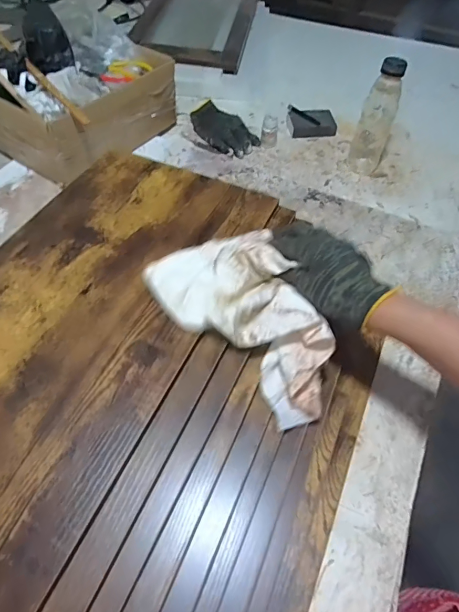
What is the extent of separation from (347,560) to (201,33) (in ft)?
3.992

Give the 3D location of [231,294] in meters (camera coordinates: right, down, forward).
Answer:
(0.002, -0.012, 0.439)

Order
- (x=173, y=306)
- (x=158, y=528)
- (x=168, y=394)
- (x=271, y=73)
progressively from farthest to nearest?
(x=271, y=73) > (x=173, y=306) > (x=168, y=394) > (x=158, y=528)

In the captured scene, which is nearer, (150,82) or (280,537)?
(280,537)

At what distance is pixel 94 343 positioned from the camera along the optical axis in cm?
40.7

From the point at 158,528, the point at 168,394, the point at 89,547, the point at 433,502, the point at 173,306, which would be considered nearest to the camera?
the point at 89,547

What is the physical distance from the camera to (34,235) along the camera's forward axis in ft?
1.618

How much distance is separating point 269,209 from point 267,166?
32.8cm

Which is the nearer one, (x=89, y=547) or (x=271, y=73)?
(x=89, y=547)

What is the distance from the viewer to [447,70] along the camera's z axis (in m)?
1.086

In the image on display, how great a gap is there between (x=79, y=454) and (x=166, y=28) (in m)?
1.161

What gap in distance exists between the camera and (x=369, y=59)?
102.2 centimetres

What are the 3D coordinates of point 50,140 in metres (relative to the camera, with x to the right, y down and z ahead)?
(-0.297, -0.274, 0.659)

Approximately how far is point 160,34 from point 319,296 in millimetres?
1021

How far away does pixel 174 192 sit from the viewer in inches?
21.76

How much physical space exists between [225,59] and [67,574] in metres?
1.085

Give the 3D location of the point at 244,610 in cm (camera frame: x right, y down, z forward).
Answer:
(1.3, 26.5, 35.2)

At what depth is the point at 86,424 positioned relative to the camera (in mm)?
360

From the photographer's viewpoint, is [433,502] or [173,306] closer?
[173,306]

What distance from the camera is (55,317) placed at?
1.394 ft

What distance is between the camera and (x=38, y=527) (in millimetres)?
311

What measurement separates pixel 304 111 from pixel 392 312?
688 millimetres

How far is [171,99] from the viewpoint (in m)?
0.852
